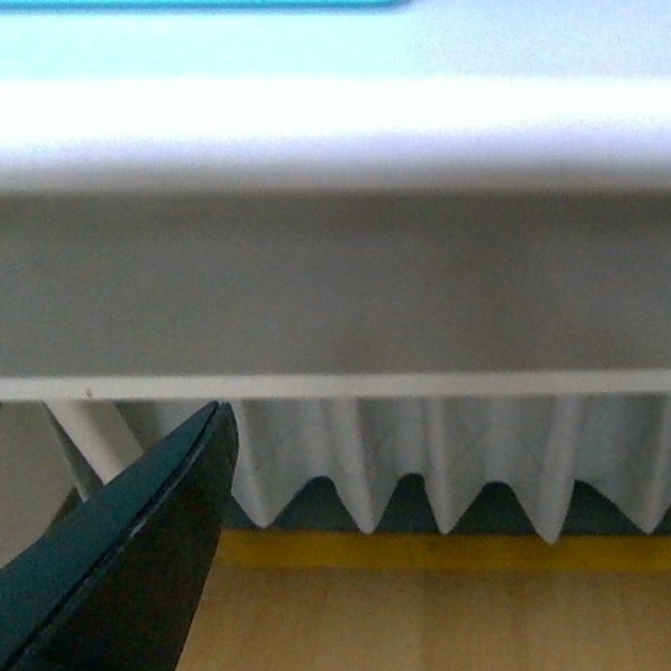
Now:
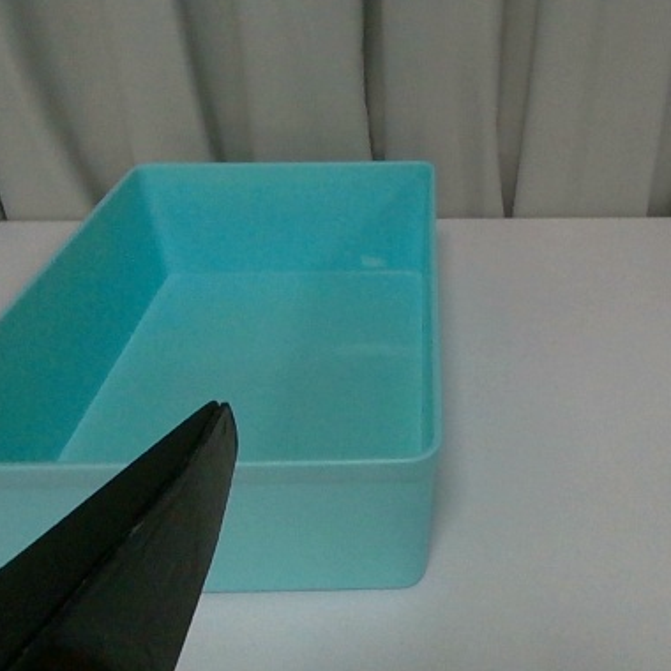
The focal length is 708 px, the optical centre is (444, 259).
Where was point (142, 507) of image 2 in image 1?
on the gripper
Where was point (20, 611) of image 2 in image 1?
on the gripper
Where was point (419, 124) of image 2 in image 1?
hidden
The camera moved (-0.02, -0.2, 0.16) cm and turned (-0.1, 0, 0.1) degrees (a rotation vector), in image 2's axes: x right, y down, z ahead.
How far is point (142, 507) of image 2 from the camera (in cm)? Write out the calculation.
In image 1: it moves with the camera, so can't triangulate
Depth ≈ 7.6 cm
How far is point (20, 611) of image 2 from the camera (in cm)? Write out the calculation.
In image 1: it moves with the camera, so can't triangulate
Depth ≈ 6.3 cm
